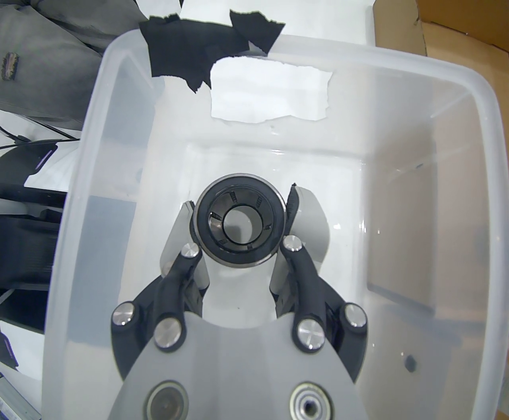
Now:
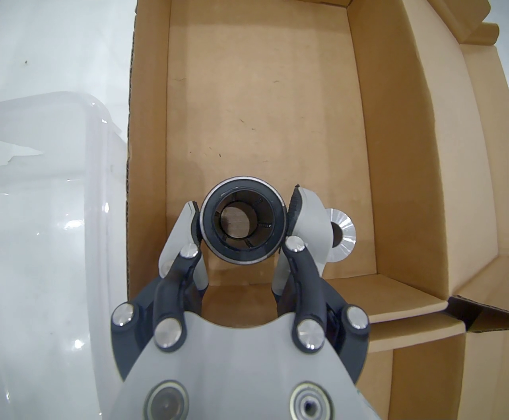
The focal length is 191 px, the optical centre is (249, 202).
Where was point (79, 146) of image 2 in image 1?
[365, 121]
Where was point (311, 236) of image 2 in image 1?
moved
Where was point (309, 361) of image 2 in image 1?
on the gripper
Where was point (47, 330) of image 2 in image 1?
[232, 306]
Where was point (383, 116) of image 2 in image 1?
out of view
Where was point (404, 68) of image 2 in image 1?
out of view
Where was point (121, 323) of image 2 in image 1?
on the gripper
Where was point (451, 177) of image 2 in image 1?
out of view
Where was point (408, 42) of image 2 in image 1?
out of view
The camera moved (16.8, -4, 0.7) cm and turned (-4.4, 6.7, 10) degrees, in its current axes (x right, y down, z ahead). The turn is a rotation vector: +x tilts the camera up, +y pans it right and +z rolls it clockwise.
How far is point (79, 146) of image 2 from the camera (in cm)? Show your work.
Match in image 1: (365, 121)
Lens distortion: too large to triangulate
Estimated depth ≈ 12.3 cm
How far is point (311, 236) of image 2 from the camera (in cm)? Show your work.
Match in image 1: it moved, so can't triangulate
Estimated depth ≈ 9.9 cm
